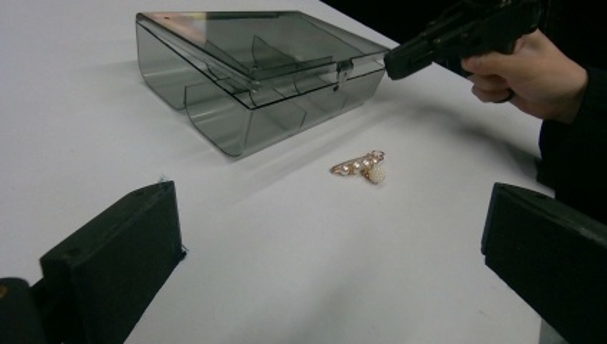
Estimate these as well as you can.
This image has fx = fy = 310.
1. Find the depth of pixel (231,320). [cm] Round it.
14 centimeters
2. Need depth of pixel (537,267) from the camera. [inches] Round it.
3 inches
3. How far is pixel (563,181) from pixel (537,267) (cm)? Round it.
33 centimeters
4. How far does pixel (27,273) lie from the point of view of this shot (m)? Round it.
0.13 meters
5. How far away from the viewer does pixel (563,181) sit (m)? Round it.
0.32 meters
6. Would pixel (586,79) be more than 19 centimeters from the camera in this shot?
yes
